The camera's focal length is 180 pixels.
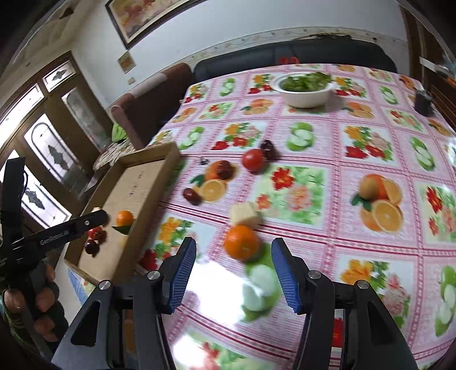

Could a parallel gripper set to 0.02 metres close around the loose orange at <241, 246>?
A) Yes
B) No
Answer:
B
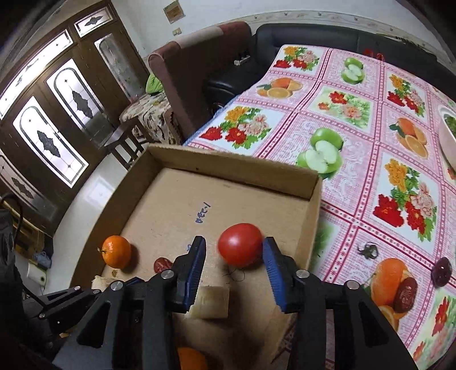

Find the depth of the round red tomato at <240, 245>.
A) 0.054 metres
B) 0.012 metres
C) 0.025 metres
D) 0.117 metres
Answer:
D
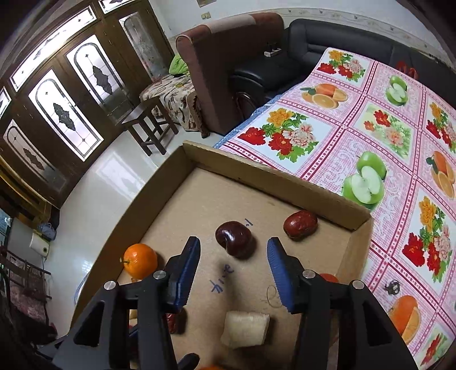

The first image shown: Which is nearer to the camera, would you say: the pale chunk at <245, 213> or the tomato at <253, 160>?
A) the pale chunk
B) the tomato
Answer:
A
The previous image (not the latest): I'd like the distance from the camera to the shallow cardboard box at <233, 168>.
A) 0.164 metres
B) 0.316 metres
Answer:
A
